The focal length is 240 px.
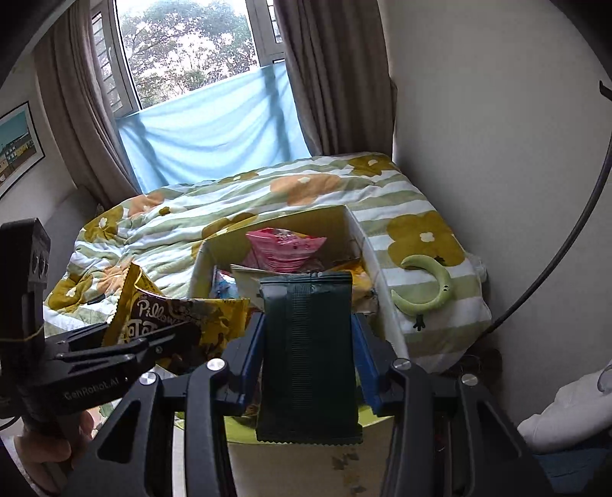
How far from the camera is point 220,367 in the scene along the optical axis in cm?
7.1

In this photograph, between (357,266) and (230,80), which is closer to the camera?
(357,266)

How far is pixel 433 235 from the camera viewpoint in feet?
2.19

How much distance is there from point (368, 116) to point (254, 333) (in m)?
1.41

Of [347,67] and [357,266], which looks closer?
[357,266]

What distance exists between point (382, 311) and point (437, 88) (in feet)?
3.04

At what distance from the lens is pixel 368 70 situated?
3.121 feet

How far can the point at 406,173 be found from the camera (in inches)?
45.56

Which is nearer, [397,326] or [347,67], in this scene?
[397,326]

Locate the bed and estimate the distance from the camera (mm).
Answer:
(306,187), 930 mm

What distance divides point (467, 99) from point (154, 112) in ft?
5.43

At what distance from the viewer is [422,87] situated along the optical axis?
28.64 inches

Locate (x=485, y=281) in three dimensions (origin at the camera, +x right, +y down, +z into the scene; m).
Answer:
(0.620, 0.077, 0.640)

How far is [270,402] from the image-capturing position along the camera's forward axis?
94mm

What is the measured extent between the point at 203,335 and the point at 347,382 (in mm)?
102

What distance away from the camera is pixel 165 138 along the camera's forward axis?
3.904ft

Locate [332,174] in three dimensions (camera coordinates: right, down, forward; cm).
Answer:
(12.0, -39.2, 103.1)

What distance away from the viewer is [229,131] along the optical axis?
1269mm

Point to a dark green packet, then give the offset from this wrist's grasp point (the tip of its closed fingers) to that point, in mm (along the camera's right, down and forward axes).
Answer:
(308, 352), offset (0, 7, -25)
